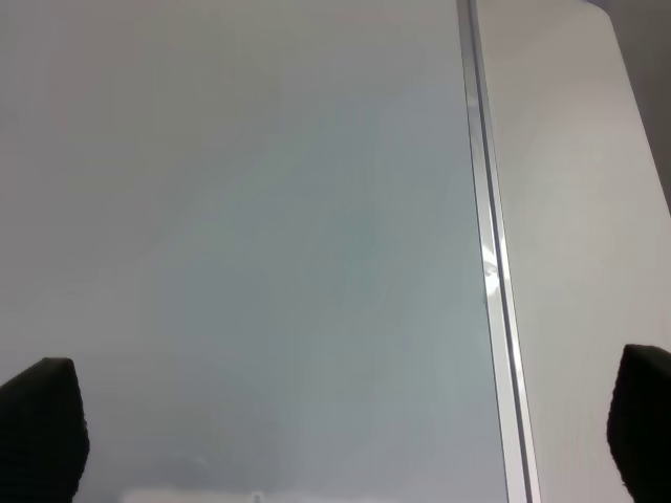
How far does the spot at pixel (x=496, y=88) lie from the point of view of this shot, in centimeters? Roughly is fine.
It's about 54 centimeters away.
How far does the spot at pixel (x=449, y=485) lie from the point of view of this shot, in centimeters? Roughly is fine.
It's about 37 centimeters away.
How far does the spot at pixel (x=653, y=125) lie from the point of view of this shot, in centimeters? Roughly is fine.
It's about 54 centimeters away.
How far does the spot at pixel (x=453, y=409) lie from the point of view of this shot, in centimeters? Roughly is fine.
It's about 39 centimeters away.
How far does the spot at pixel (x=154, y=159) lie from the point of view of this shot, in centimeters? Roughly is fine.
It's about 47 centimeters away.
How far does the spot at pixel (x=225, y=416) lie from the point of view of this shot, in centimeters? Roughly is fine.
It's about 37 centimeters away.
